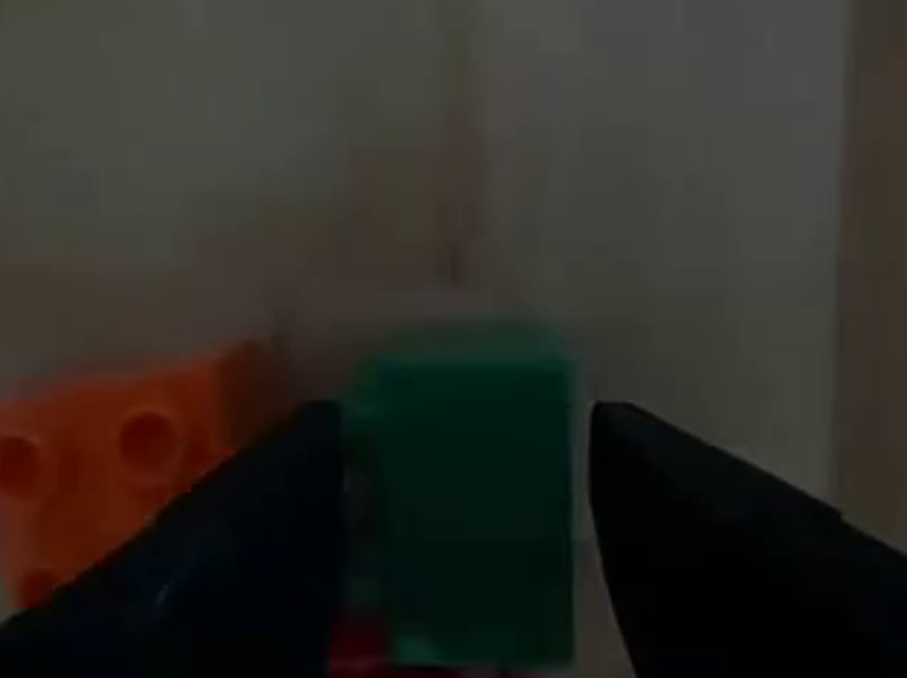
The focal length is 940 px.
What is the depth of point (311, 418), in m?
0.099
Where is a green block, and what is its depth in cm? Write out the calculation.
Position in the image: (456, 412)
Edges: (369, 494), (569, 494)
Apparent size = 569 − 369 = 200 px
Physical size ≈ 2.0 cm
Depth = focal length × physical size / apparent size = 940 × 2.0 / 200 = 9.4 cm
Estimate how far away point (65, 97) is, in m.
0.125
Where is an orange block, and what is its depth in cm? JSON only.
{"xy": [102, 444], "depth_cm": 10.5}
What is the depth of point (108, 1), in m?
0.123
